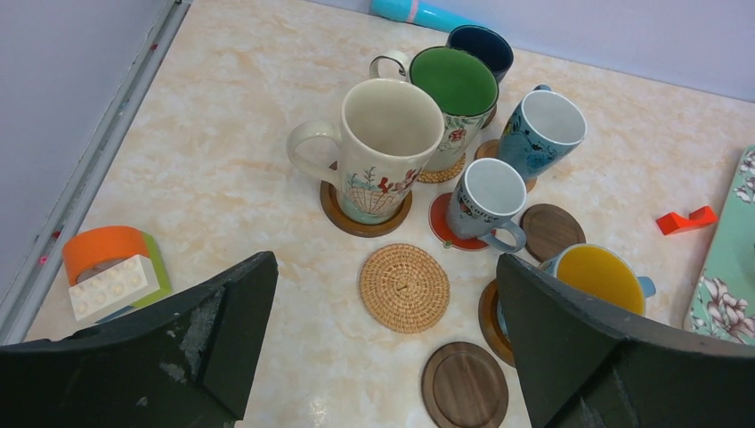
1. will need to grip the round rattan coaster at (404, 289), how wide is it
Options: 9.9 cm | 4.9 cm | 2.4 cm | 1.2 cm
9.9 cm
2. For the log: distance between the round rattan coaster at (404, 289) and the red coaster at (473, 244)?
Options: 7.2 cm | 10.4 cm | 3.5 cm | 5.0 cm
10.4 cm
